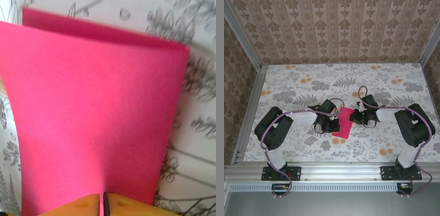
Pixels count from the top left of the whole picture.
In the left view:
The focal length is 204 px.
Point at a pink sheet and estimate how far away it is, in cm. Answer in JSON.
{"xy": [89, 109], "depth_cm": 8.3}
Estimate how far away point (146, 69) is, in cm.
6.4
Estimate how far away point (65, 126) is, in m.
0.10
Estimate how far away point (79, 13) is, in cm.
7.8
